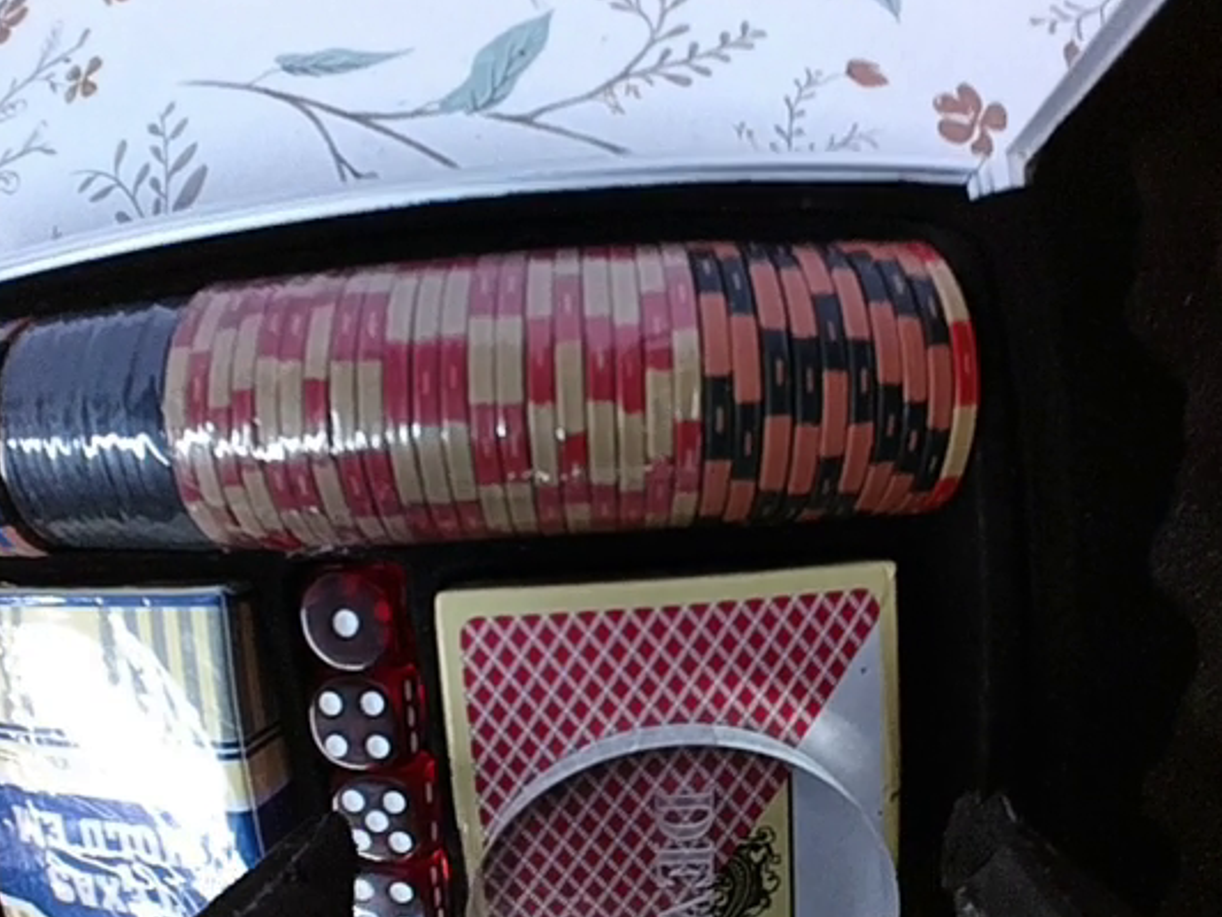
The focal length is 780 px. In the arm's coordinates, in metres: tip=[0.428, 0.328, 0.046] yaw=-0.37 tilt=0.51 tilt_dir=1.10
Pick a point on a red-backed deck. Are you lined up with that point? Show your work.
Red-backed deck: pixel (676, 683)
Spot straight below the gripper: (652, 839)
Error right in the picture: about 0.004 m
Error up in the picture: about 0.023 m
Picture right, in the arm's axes = (cos(yaw), sin(yaw)) = (cos(-0.37), sin(-0.37)) = (0.932, -0.362)
Picture up, in the arm's axes = (-sin(yaw), cos(yaw)) = (0.362, 0.932)
Move = error right * picture right + error up * picture up = 0.004 * (0.932, -0.362) + 0.023 * (0.362, 0.932) = (0.012, 0.020) m
Goal = tip + move = (0.428, 0.328) + (0.012, 0.020) = (0.440, 0.348) m
Distance to move = sqrt(0.012^2 + 0.020^2) = 0.023 m
Lined up (within 0.02 m)? 0.023 >= 0.02, so no
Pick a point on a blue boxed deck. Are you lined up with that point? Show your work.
Blue boxed deck: pixel (102, 787)
Spot straight below the gripper: (652, 839)
Error right in the picture: about -0.088 m
Error up in the picture: about 0.002 m
Picture right, in the arm's axes = (cos(yaw), sin(yaw)) = (cos(-0.37), sin(-0.37)) = (0.932, -0.362)
Picture up, in the arm's axes = (-sin(yaw), cos(yaw)) = (0.362, 0.932)
Move = error right * picture right + error up * picture up = -0.088 * (0.932, -0.362) + 0.002 * (0.362, 0.932) = (-0.081, 0.034) m
Goal = tip + move = (0.428, 0.328) + (-0.081, 0.034) = (0.347, 0.362) m
Distance to move = sqrt((-0.081)^2 + 0.034^2) = 0.088 m
Lined up (within 0.02 m)? 0.088 >= 0.02, so no
